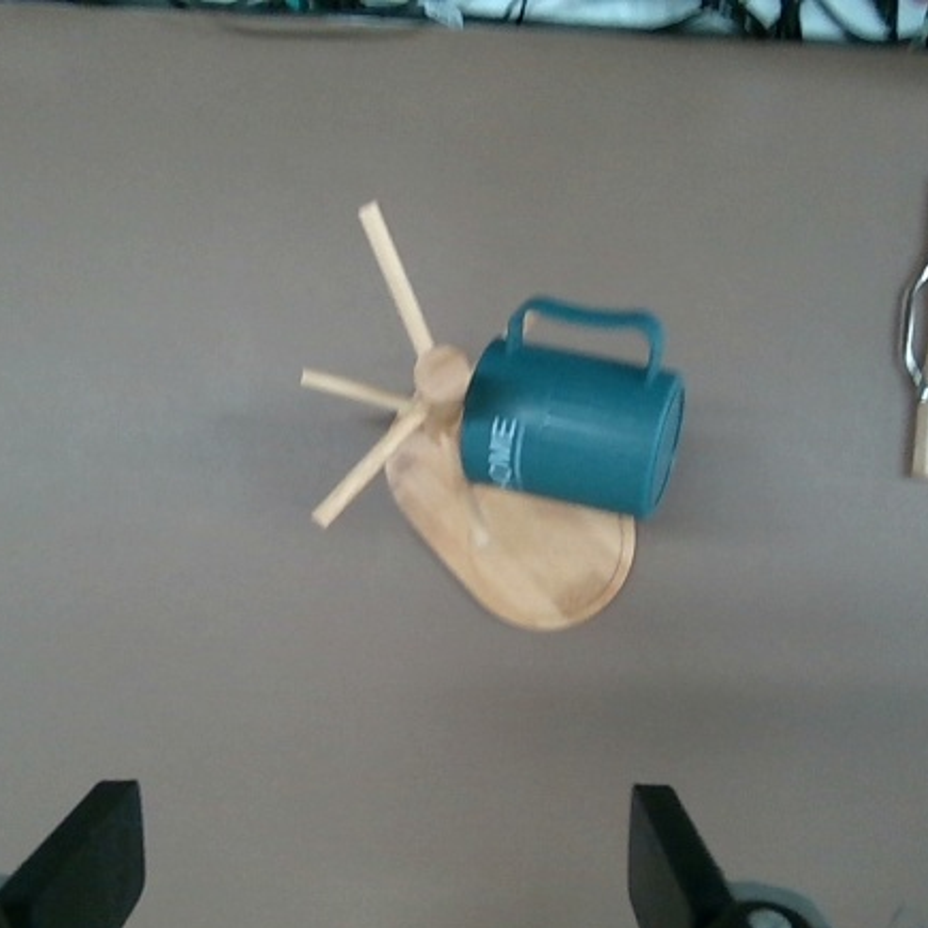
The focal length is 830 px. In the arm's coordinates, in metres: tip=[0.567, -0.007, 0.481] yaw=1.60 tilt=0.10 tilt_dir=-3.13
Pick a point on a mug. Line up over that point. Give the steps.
Mug: pixel (574, 427)
Spot straight below the gripper: (425, 609)
Error right in the picture ≈ 0.078 m
Error up in the picture ≈ 0.110 m
Picture right, in the arm's axes = (cos(yaw), sin(yaw)) = (cos(1.60), sin(1.60)) = (-0.029, 1.000)
Picture up, in the arm's axes = (-sin(yaw), cos(yaw)) = (-1.000, -0.029)
Move = error right × picture right + error up × picture up = 0.078 × (-0.029, 1.000) + 0.110 × (-1.000, -0.029) = (-0.112, 0.075) m
Goal = tip + move = (0.567, -0.007) + (-0.112, 0.075) = (0.455, 0.068) m
Distance to move = √((-0.112)² + 0.075²) = 0.135 m
Lined up already (within 0.02 m)? 0.135 ≥ 0.02, so no
